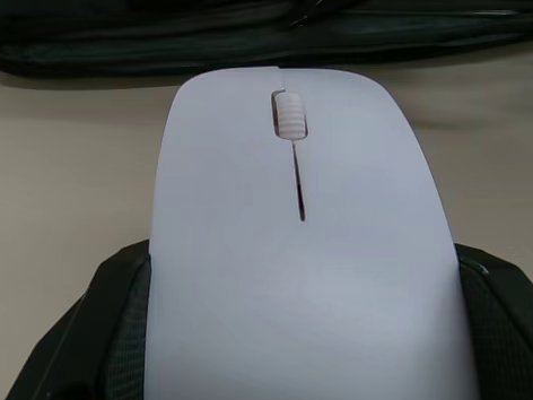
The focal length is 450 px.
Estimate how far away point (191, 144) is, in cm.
9.7
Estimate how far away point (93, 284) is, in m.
0.074
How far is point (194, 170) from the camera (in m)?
0.092
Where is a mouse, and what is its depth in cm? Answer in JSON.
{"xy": [309, 354], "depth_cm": 7.0}
